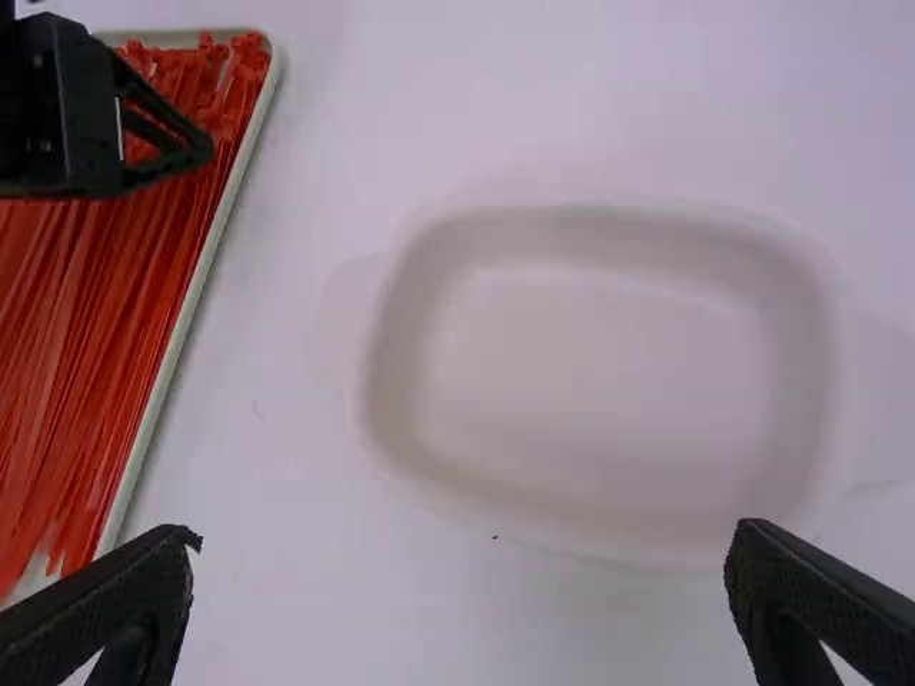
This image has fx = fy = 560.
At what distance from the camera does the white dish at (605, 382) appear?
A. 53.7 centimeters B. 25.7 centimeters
B. 25.7 centimeters
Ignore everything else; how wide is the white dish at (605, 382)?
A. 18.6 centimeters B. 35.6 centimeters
A. 18.6 centimeters
